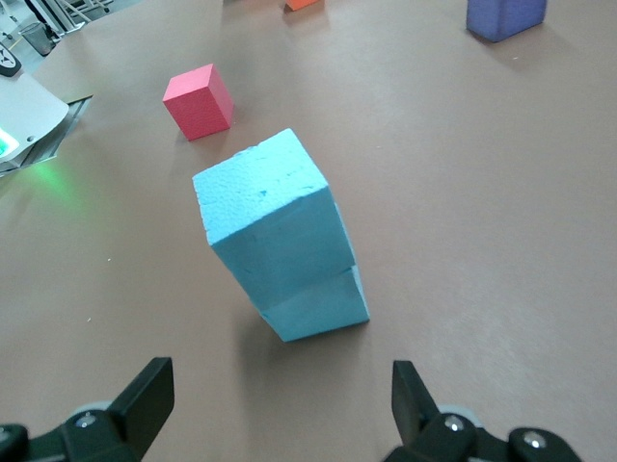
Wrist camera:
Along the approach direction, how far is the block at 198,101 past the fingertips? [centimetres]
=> ~30.5 cm
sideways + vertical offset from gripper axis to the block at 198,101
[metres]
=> 0.121 m left; 0.183 m up
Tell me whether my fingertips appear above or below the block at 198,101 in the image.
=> below
